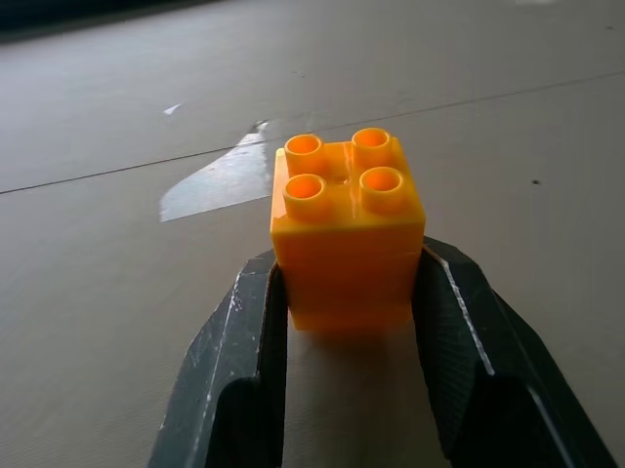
is the surface at column 187, row 209 behind the surface at column 79, row 270 depth-wise
Write 1 for yes and 0 for no.
1
which is nearer, the surface at column 448, row 289 or the surface at column 153, row 347
Reply in plain English.
The surface at column 448, row 289 is the nearer one.
Find the depth of the surface at column 331, row 325. Reply in plain English.
It's roughly 10.1 centimetres from the lens.
How far from the camera would you say the surface at column 54, row 178 is? Reply in plain English.
It's about 18.4 centimetres away.
Range to the surface at column 455, row 294? Reply in plain English.
Roughly 6.8 centimetres from the viewpoint.
Taking depth into account, what's the distance between the surface at column 153, row 347 and the surface at column 448, row 289? Reply in plain English.
Around 8.2 centimetres.
